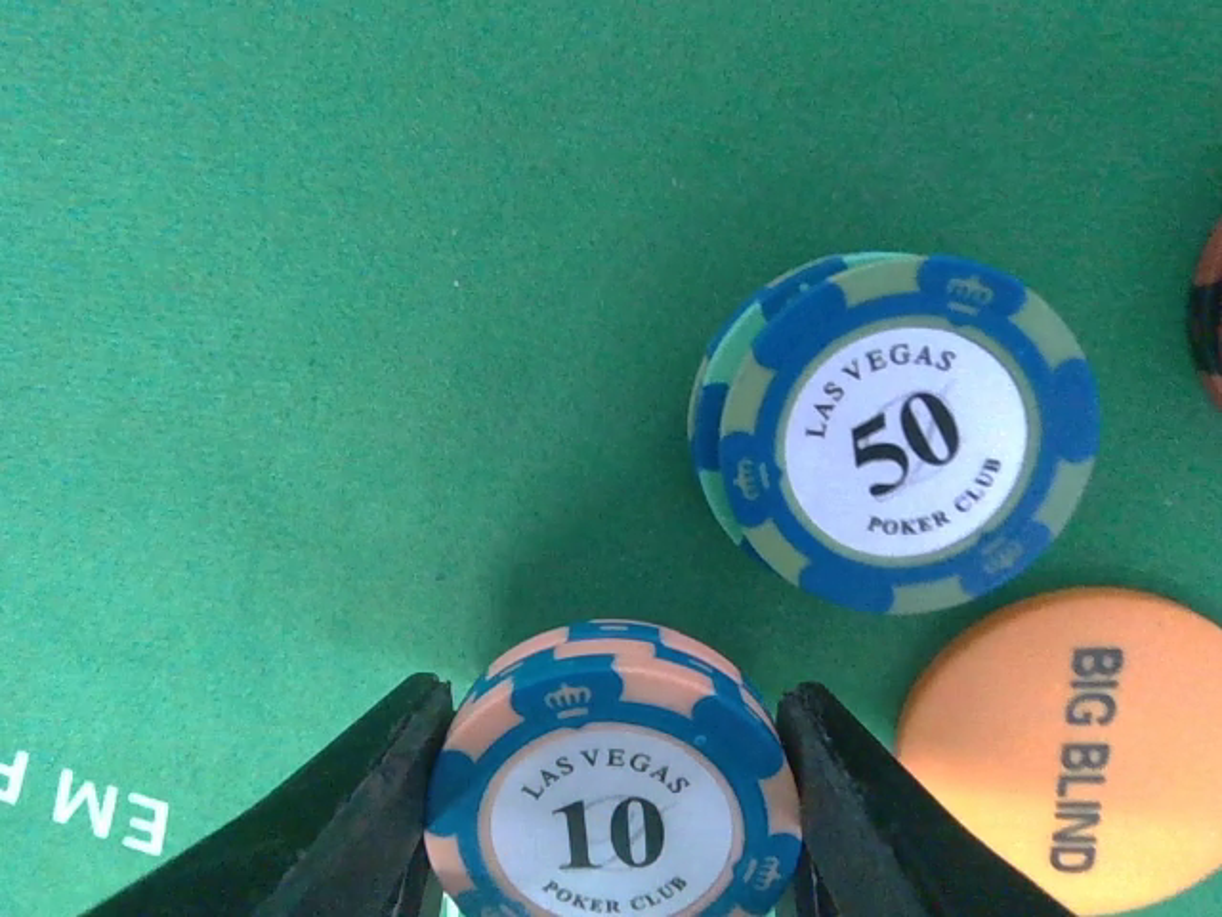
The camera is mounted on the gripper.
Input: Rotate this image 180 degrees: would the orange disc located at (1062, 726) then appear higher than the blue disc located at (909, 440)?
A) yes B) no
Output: A
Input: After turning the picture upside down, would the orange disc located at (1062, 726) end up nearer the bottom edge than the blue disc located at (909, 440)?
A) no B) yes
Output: A
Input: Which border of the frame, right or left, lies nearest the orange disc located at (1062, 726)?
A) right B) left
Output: A
